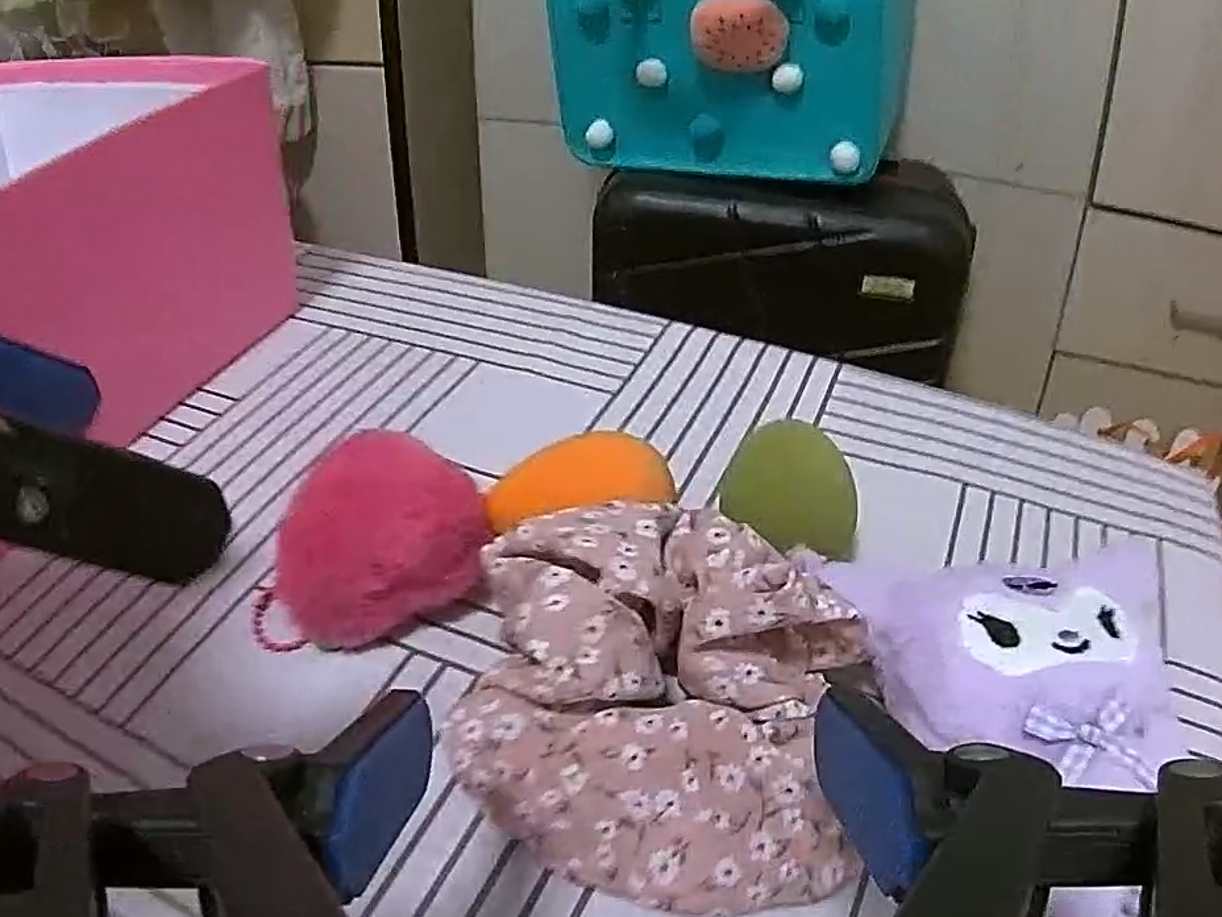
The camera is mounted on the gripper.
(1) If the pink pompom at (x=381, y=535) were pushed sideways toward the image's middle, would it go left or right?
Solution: right
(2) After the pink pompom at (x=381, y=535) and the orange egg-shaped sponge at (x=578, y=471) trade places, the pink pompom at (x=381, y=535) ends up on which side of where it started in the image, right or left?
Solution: right
